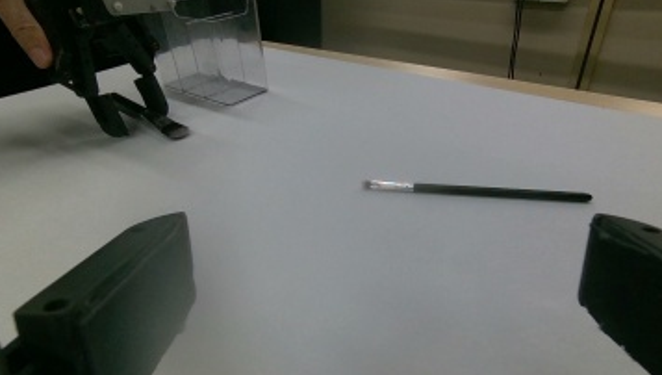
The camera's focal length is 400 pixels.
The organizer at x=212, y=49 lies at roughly 404 millimetres from the camera.
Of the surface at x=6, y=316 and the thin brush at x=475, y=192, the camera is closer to the surface at x=6, y=316.
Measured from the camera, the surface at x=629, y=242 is 73 millimetres away.
